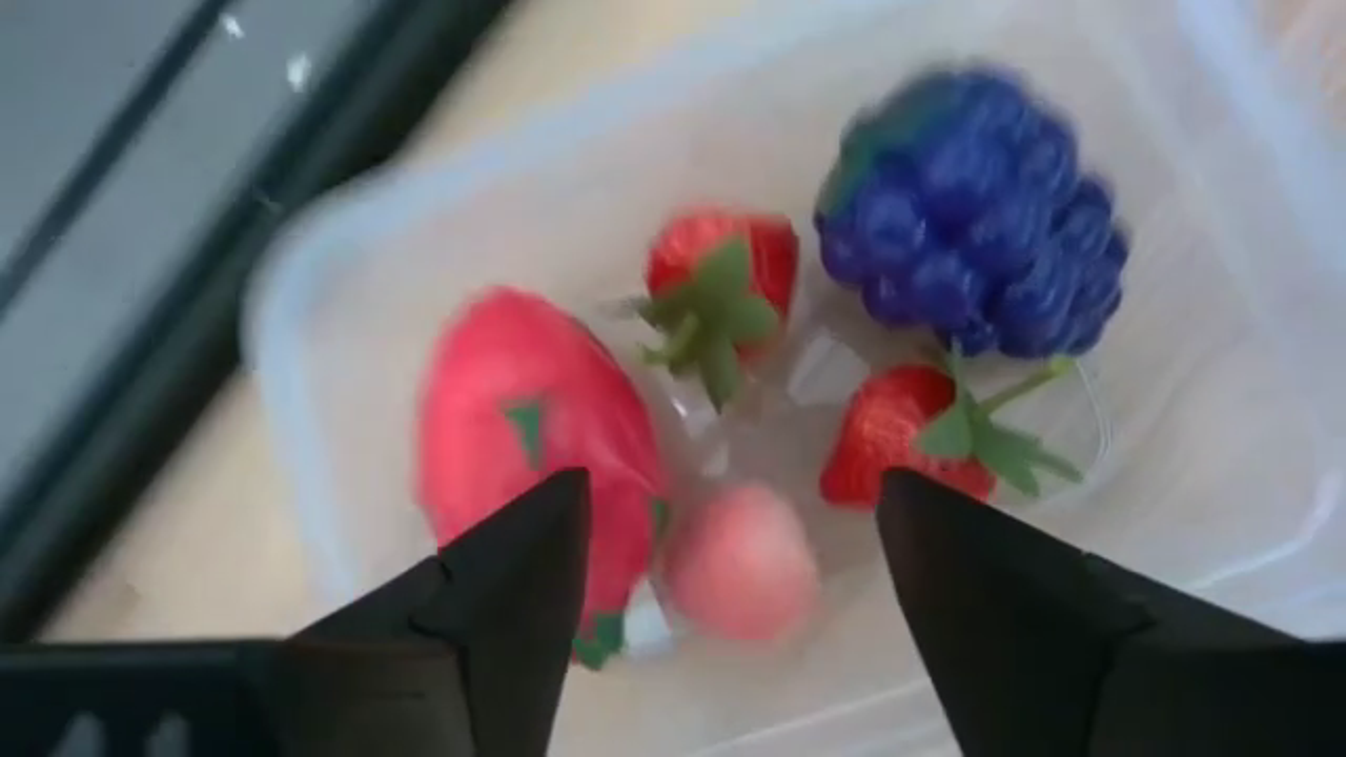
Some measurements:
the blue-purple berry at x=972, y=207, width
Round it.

2 in

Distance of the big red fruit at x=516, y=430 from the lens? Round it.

5 in

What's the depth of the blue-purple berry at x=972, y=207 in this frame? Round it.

4 in

